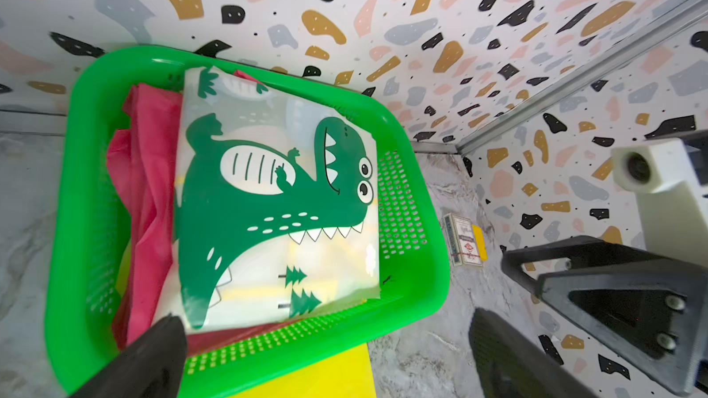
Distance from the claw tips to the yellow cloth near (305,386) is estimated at 0.251 m.
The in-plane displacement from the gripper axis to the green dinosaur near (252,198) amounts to 0.063 m to the left and 0.050 m down.
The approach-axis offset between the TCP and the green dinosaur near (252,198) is 0.142 m.
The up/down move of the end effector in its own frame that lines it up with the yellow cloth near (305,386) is 0.228 m down.
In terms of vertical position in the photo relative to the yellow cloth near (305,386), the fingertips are further up.
